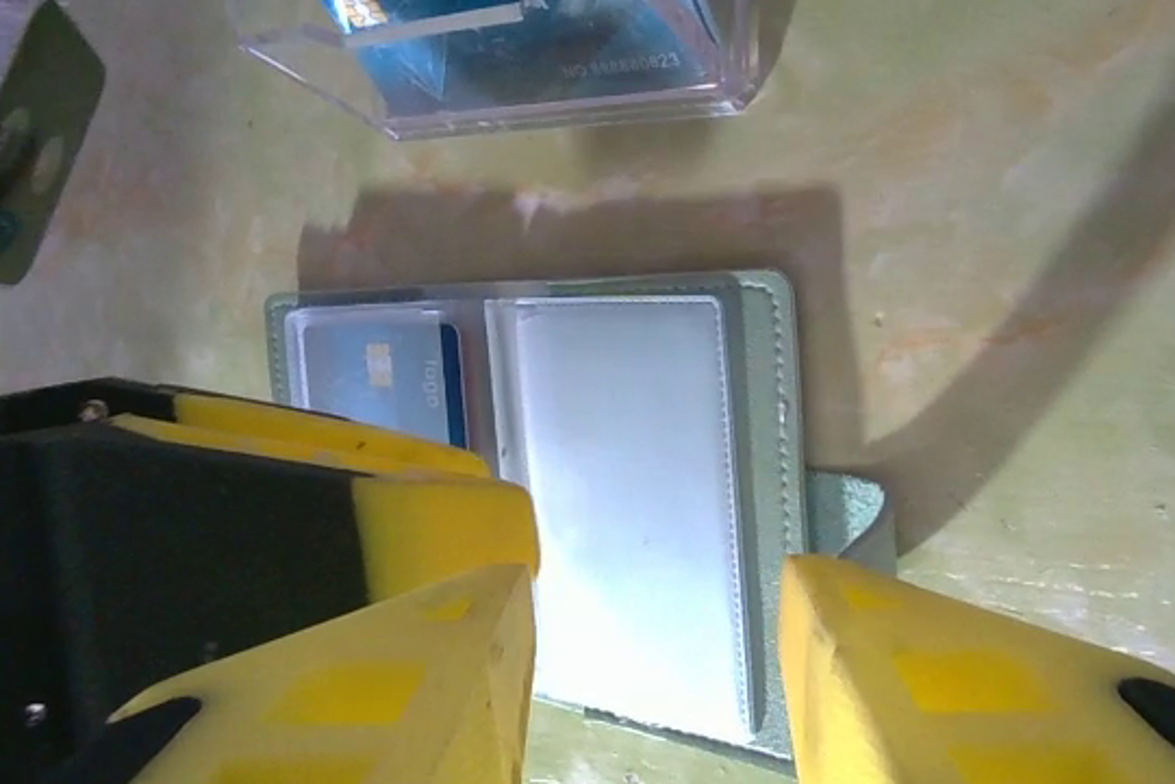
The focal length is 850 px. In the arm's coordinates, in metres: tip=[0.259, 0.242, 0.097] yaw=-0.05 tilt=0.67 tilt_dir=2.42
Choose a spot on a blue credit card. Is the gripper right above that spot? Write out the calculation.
Blue credit card: at (392, 372)
Where the gripper would land: (881, 439)
Offset right in the image ≈ -0.119 m
Offset up in the image ≈ 0.007 m
Image right, in the arm's axes = (cos(yaw), sin(yaw)) = (cos(-0.05), sin(-0.05)) = (0.999, -0.050)
Image up, in the arm's axes = (-sin(yaw), cos(yaw)) = (0.050, 0.999)
Move = offset right · image right + offset up · image up = -0.119 · (0.999, -0.050) + 0.007 · (0.050, 0.999) = (-0.119, 0.013) m
New position = tip + move = (0.259, 0.242) + (-0.119, 0.013) = (0.140, 0.255) m
Distance to move = √((-0.119)² + 0.013²) = 0.120 m
Lined up (within 0.02 m)? 0.120 ≥ 0.02, so no
